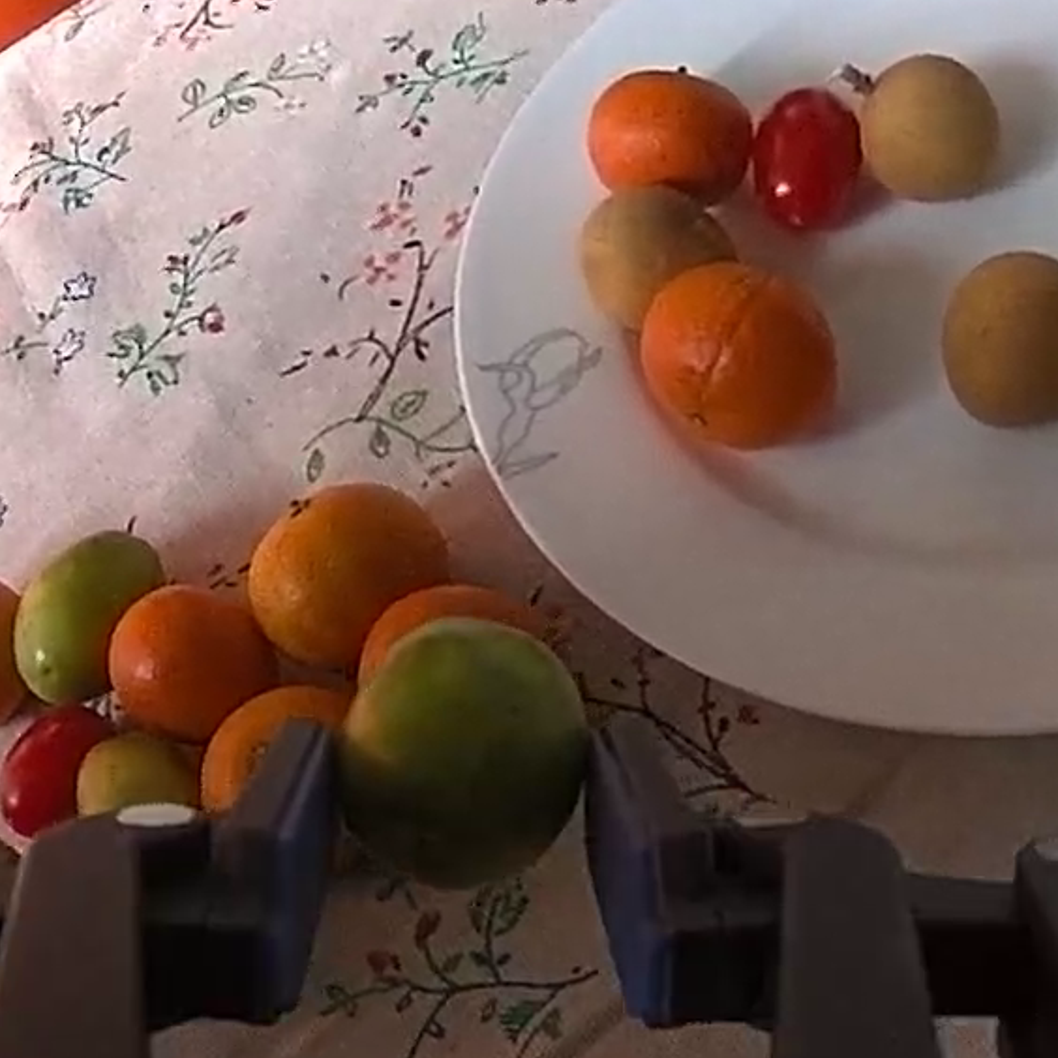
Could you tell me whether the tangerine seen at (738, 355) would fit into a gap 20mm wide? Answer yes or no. no
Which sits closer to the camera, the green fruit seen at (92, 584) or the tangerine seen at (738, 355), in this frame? tangerine
